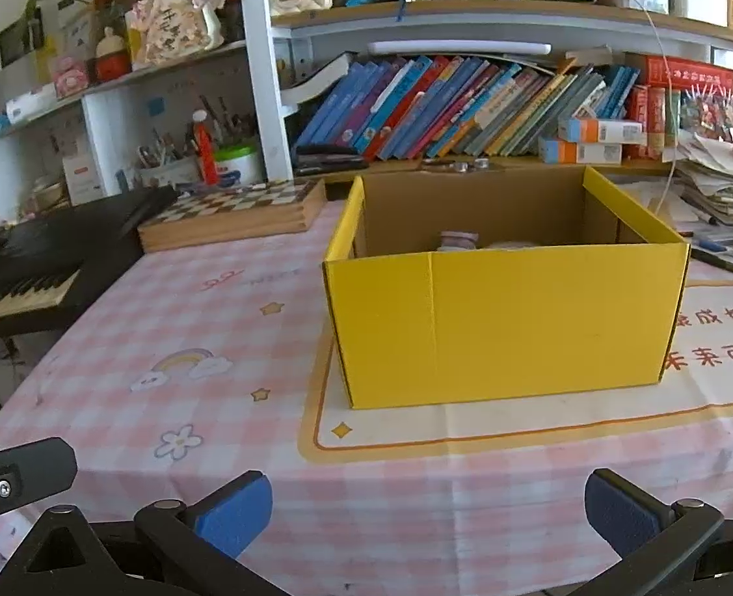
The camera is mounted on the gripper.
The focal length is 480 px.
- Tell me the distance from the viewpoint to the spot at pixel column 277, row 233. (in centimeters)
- Looks like 69.8 centimeters.
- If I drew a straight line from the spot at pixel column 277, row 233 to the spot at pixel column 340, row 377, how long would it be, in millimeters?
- 369 millimeters
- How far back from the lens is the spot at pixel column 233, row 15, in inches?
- Looks like 28.8 inches.
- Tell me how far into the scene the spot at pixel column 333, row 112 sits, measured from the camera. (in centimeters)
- I'd estimate 83.5 centimeters.
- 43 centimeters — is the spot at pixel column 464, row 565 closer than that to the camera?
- Yep
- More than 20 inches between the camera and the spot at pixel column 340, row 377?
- Nope
